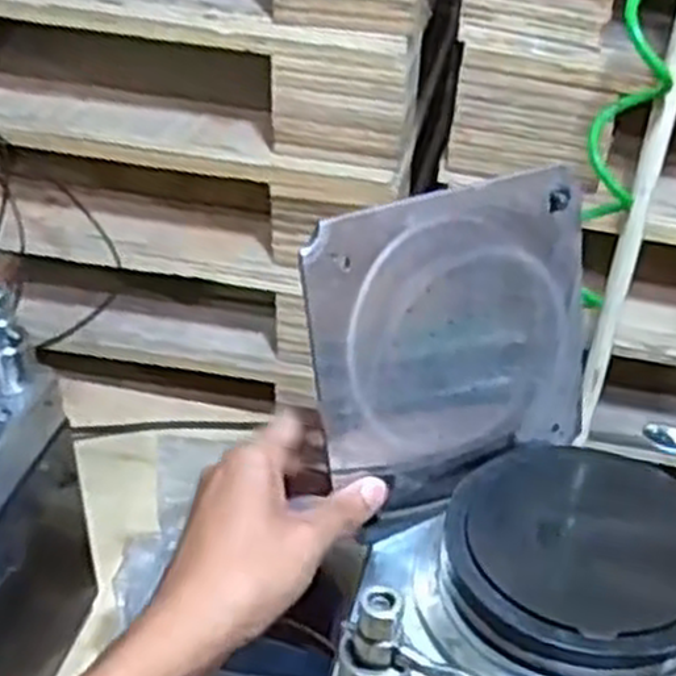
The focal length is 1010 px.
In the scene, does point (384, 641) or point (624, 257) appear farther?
point (624, 257)

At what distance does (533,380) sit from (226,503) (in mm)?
198

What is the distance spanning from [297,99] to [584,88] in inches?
10.05

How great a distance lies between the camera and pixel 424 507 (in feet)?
1.812

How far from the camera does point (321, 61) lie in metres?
0.937

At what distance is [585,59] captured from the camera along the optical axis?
34.14 inches

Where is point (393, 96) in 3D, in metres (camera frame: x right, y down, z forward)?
(0.053, -0.211, 0.941)

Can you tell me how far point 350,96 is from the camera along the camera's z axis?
0.951 meters

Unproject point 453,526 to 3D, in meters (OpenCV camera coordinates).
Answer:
(0.060, 0.097, 0.512)

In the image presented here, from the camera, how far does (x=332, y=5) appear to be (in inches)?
35.65

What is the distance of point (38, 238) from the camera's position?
1119 millimetres

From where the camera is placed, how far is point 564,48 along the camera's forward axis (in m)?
0.868

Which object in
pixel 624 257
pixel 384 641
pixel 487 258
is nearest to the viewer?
pixel 384 641

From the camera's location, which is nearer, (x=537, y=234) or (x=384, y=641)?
(x=384, y=641)

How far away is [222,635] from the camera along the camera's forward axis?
42.5 centimetres

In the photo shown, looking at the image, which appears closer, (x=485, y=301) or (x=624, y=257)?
(x=485, y=301)

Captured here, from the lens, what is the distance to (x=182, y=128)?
102.0 cm

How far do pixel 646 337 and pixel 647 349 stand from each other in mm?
15

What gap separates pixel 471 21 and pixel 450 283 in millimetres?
423

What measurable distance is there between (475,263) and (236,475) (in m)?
0.163

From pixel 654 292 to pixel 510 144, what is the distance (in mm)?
312

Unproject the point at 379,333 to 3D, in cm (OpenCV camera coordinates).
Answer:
(2.2, -0.1, 50.9)

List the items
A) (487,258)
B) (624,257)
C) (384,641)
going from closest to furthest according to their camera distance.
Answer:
(384,641) → (487,258) → (624,257)
